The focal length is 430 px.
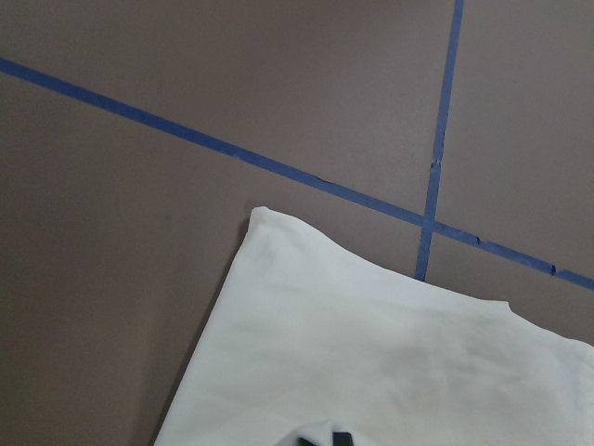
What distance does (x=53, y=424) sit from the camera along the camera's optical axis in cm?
25.2

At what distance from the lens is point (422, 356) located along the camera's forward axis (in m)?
0.32

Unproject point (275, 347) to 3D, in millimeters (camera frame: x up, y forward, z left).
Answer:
(-83, 292, 15)

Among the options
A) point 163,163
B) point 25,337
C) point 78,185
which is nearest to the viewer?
point 25,337

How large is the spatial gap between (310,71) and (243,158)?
10.7 cm

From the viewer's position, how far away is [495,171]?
40.0cm

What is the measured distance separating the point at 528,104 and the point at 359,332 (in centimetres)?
30.4

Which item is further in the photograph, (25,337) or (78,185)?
(78,185)

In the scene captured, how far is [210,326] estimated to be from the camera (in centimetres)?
28.8

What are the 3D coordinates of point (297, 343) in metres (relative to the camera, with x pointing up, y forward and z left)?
(-0.081, 0.297, 0.000)

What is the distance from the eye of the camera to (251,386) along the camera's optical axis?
0.923ft

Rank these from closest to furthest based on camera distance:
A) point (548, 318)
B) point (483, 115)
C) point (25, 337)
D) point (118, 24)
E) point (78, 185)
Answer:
point (25, 337), point (78, 185), point (118, 24), point (548, 318), point (483, 115)

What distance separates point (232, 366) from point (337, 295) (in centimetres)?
8.9

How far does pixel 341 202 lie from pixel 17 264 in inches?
8.99

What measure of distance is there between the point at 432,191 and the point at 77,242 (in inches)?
10.99

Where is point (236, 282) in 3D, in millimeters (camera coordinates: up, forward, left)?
(-40, 299, 42)

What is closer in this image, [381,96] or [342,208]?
[342,208]

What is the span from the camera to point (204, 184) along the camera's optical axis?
32.0cm

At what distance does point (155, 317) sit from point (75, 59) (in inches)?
8.03

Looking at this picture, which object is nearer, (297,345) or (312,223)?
(297,345)

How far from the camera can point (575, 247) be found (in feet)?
1.31

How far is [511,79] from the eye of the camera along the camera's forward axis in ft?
1.45

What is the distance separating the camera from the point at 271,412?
28.0 cm
